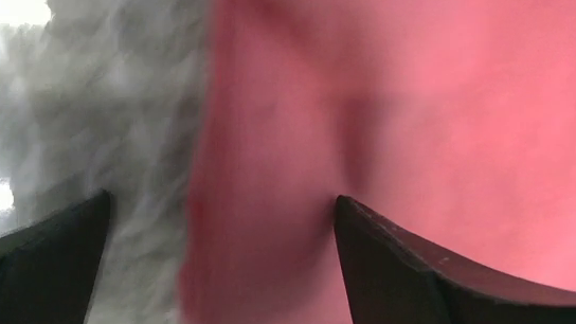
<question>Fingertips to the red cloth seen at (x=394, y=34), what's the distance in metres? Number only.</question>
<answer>0.086</answer>
